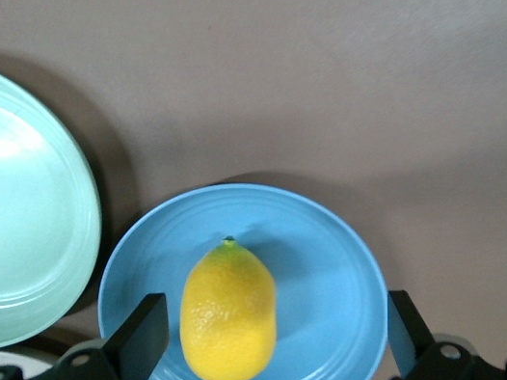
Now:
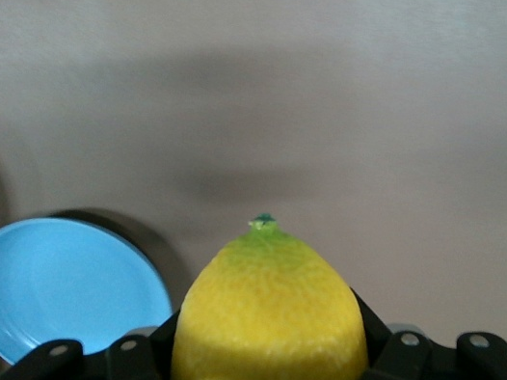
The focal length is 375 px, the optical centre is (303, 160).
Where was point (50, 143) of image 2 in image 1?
[196, 86]
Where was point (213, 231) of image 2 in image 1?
[426, 176]
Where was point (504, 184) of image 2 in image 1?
out of view
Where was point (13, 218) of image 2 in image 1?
[147, 207]
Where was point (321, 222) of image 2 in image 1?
out of view
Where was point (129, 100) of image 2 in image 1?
[304, 4]
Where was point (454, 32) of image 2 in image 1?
out of view
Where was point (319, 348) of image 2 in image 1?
moved
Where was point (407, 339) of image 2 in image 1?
on the gripper
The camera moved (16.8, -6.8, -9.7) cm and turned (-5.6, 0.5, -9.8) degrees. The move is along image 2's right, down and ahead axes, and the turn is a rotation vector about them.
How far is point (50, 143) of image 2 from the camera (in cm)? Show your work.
In image 1: (196, 86)
Lens distortion: small
Without the rotation = (196, 86) rotated by (5.6, -0.5, 9.8) degrees = (207, 29)
Disparity in x = 207 - 50 = 157 px
Pixels from centre = 207 - 303 = -96 px
Depth = (focal length * move right - pixels from centre * move ahead) / disparity = (375 * 16.8 - (-96) * (-9.7)) / 157 = (6300 - 931.2) / 157 = 5368.8 / 157 = 34.2 cm
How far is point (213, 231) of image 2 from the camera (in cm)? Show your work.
In image 1: (426, 176)
Lens distortion: small
Without the rotation = (426, 176) rotated by (5.6, -0.5, 9.8) degrees = (421, 160)
Disparity in x = 421 - 213 = 208 px
Pixels from centre = 421 - 303 = 118 px
Depth = (focal length * move right - pixels from centre * move ahead) / disparity = (375 * 16.8 - 118 * (-9.7)) / 208 = (6300 - (-1144.6)) / 208 = 7444.6 / 208 = 35.8 cm
